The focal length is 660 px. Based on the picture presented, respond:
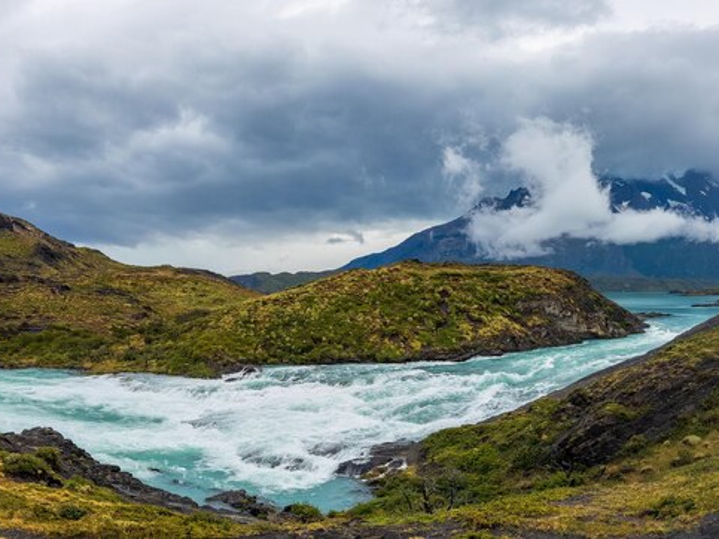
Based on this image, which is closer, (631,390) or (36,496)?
(36,496)

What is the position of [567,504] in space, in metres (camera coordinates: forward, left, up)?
(33.65, -10.79, -12.14)

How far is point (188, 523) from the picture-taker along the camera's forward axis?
30.3 meters

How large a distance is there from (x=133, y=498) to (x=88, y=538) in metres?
13.3

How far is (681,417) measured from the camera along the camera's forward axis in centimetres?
4386

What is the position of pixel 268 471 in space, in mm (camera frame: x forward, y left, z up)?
(55147, 7457, -16677)

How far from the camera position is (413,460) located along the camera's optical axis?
2107 inches

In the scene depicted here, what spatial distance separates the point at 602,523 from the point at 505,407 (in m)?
40.5

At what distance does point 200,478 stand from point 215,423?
18073 millimetres

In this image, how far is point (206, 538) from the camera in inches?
1073

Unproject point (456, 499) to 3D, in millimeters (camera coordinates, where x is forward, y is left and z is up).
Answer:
(42486, -6279, -14892)

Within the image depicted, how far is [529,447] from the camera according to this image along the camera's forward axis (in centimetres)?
4699

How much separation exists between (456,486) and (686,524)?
65.8ft

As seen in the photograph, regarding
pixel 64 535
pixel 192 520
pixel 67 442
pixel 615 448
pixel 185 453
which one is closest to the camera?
pixel 64 535

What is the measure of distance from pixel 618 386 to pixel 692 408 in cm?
555

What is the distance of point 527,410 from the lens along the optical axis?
57269 millimetres

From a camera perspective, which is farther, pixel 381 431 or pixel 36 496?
pixel 381 431

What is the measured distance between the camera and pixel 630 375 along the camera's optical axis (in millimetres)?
49657

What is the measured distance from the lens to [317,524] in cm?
3096

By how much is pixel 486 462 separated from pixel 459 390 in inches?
1225

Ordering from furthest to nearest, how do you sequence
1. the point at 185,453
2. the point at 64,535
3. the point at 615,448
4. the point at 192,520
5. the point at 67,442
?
the point at 185,453, the point at 67,442, the point at 615,448, the point at 192,520, the point at 64,535

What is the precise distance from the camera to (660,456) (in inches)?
1599

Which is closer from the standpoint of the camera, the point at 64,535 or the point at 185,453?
the point at 64,535
